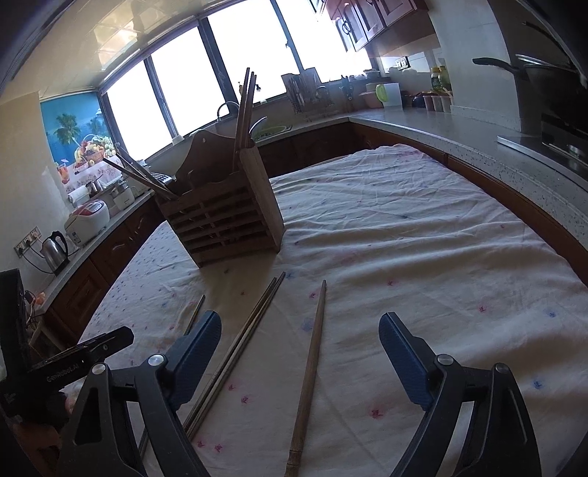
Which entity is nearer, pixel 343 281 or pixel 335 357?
pixel 335 357

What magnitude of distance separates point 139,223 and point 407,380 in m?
1.57

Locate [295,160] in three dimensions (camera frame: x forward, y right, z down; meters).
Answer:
(1.256, -0.019, -0.541)

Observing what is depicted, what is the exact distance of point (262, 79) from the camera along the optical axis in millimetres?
1489

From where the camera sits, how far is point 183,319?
0.24m

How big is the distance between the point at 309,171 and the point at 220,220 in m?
0.31

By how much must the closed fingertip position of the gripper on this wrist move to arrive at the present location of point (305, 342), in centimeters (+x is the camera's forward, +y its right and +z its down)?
(4.6, 0.5, 3.7)

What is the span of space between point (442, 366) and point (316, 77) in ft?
5.82

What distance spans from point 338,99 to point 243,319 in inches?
65.24

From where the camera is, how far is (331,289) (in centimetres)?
21.4

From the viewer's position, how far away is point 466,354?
0.11 meters

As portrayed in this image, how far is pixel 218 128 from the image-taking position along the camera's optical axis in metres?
1.57

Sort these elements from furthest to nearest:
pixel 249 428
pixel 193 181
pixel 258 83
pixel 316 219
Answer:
pixel 258 83 > pixel 316 219 > pixel 193 181 > pixel 249 428

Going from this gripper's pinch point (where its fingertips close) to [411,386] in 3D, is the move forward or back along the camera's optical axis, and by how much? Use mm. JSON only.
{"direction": "back", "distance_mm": 62}

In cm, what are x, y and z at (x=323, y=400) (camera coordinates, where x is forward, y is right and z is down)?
(13.0, 1.7, 10.2)

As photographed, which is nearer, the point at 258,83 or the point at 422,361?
the point at 422,361

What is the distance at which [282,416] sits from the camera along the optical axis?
0.13m

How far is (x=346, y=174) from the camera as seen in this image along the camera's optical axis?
445 millimetres

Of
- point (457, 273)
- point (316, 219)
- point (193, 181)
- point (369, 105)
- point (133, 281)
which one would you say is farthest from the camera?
point (369, 105)

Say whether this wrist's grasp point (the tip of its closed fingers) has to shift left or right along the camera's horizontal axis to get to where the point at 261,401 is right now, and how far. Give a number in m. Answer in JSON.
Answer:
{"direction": "left", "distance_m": 0.029}

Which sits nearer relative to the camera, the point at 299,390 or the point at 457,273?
the point at 299,390

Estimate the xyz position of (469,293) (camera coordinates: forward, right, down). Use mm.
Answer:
(152, 147, 36)

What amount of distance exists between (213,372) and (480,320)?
22.9 centimetres

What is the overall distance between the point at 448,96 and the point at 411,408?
1020 mm

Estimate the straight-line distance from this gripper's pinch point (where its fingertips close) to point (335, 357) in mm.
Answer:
57

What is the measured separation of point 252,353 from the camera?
0.18 m

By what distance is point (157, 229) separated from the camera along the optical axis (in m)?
0.61
